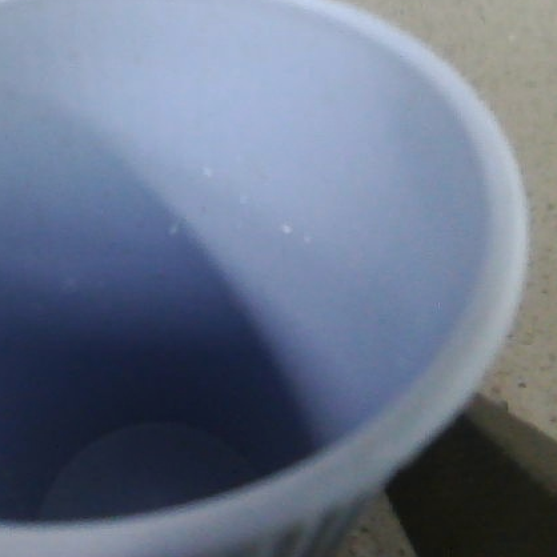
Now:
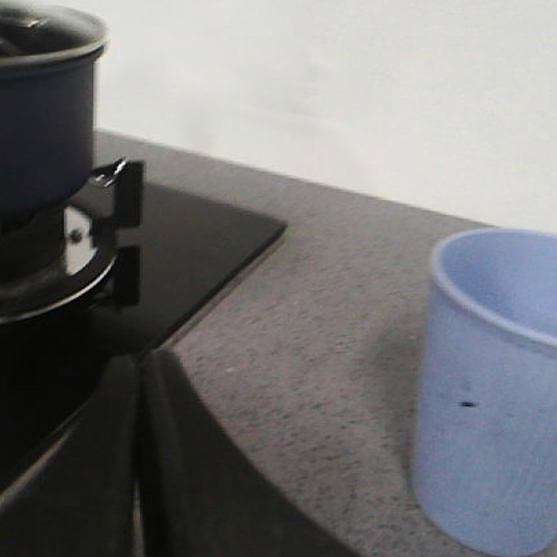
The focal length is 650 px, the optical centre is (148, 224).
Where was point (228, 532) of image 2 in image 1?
on the gripper
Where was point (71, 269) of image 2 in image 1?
out of view
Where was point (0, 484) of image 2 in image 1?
out of view
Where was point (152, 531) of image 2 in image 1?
on the gripper
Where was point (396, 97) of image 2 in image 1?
out of view
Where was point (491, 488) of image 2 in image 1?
out of view
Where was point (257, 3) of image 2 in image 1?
out of view
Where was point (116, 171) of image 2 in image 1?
out of view
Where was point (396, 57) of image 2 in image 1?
out of view
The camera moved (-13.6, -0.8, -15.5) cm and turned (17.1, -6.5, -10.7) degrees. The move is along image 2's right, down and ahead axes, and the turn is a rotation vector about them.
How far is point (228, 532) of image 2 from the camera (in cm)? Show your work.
Match in image 1: it moves with the camera, so can't triangulate
Depth ≈ 6.1 cm
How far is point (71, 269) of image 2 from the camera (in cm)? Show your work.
Match in image 1: out of view, so can't triangulate
Depth ≈ 41.5 cm
